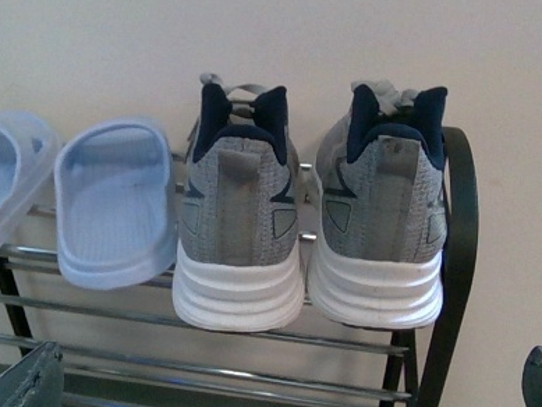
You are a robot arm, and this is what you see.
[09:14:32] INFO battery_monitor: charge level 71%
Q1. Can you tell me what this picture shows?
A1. A pair of grey sneakers with white soles sits beside pale blue rubber footwear on a metal rack against a plain, light-coloured wall.

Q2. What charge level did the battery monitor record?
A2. The battery monitor recorded a charge level of 71%.

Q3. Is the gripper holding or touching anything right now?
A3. No, nothing.

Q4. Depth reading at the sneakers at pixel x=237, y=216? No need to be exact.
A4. Around 332 millimetres.

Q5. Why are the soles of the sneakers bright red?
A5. The soles of the sneakers are actually white, not red.

